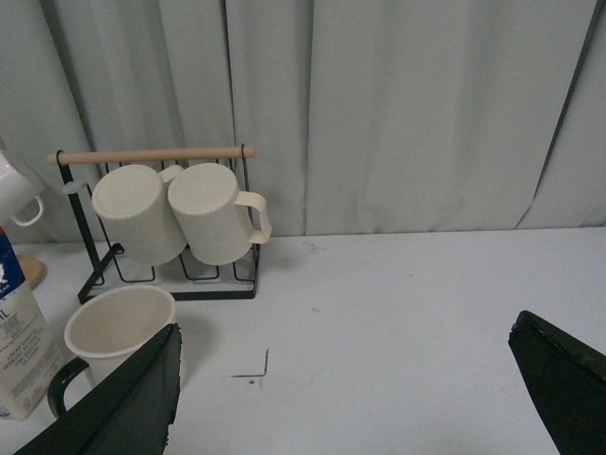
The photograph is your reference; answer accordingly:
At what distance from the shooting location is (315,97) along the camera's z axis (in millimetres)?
503

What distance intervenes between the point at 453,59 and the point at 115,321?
1.573 ft

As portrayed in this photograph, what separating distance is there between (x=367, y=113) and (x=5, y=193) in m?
0.447

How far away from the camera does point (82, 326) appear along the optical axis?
35.8 centimetres

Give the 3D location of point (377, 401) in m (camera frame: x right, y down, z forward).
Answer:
(0.071, 0.165, 0.380)

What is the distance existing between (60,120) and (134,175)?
0.573 feet

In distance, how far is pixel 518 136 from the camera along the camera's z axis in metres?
0.542

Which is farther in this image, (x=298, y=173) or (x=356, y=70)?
(x=298, y=173)

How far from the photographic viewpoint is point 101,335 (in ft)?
1.235

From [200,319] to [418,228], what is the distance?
1.180 feet

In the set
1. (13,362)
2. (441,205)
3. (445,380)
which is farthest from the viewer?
(441,205)

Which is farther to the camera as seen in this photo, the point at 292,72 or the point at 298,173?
the point at 298,173

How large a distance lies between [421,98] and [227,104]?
9.60 inches

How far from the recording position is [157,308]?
0.392m

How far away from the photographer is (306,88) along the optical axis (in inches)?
19.90

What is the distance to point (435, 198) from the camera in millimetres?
605

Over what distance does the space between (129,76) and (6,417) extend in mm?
383

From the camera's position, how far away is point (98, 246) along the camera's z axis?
23.50 inches

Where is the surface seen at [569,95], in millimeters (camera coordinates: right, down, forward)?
(339, -168, 517)

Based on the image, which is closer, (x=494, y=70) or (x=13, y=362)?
(x=13, y=362)

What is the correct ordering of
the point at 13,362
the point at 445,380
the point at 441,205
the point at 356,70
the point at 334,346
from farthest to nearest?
the point at 441,205 → the point at 356,70 → the point at 334,346 → the point at 445,380 → the point at 13,362

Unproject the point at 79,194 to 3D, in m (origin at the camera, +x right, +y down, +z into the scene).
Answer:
(-0.292, -0.043, 0.524)

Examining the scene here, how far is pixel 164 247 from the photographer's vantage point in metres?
0.457
